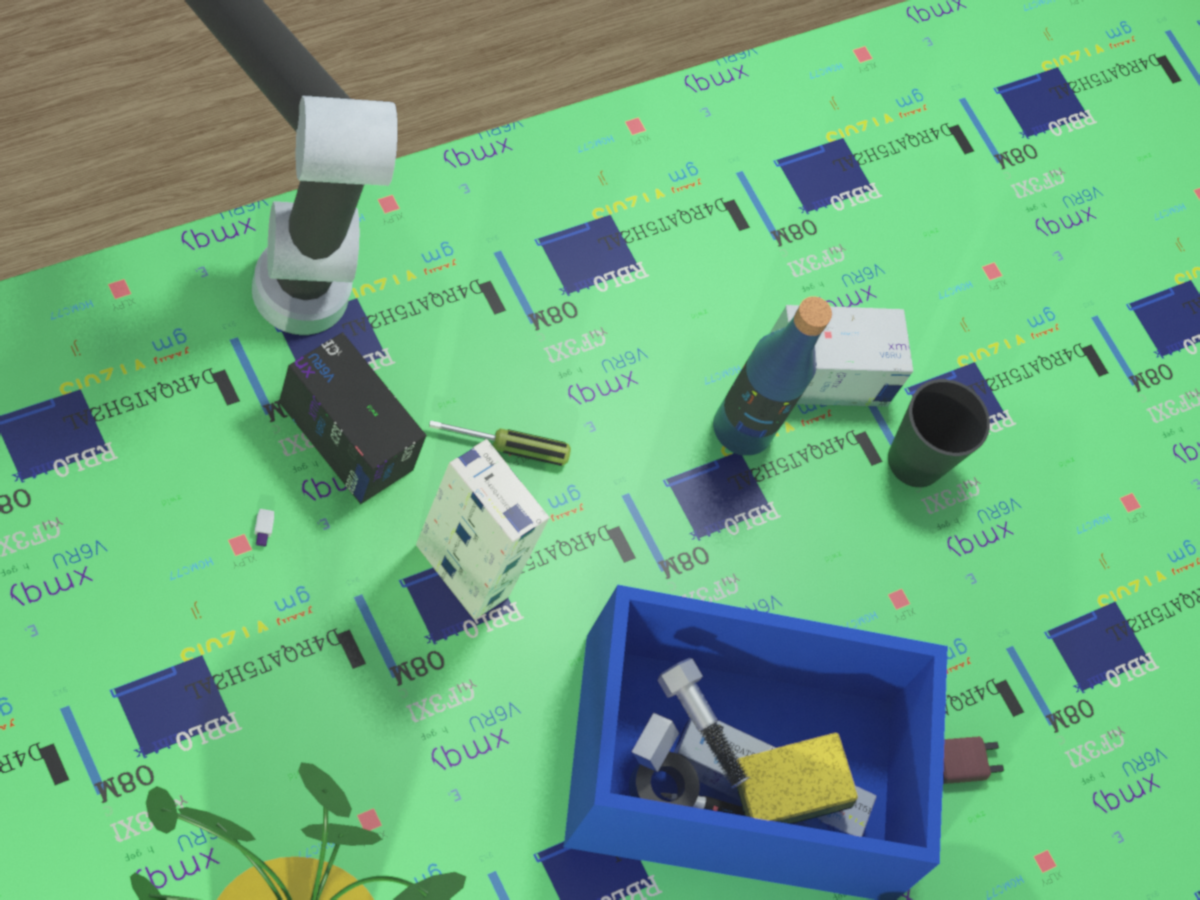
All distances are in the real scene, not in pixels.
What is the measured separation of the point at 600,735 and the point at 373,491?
329 millimetres

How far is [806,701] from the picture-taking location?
230.5 centimetres

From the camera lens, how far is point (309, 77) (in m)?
2.116

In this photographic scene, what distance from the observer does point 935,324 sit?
2.520 meters

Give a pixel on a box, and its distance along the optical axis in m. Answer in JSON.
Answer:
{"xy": [481, 529], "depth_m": 2.153}

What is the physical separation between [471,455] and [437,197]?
0.401 meters

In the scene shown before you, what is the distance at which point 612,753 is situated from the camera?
6.934 ft

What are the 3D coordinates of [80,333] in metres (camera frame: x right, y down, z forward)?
(-0.472, -0.106, 2.303)

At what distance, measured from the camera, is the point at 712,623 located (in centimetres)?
220.7

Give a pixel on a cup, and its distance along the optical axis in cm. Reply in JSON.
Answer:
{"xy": [937, 432], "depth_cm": 243.9}

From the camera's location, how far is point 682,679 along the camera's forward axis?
2.174 meters

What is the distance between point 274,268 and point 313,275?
36 mm

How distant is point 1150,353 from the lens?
2.564 m

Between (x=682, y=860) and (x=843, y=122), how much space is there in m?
0.822

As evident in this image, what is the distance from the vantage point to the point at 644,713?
226.4 centimetres

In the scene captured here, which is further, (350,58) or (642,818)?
(350,58)

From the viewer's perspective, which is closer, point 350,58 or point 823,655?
point 823,655

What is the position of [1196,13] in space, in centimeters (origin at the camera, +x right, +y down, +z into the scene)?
(65.3, -47.8, 277.6)

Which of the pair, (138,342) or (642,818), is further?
(138,342)
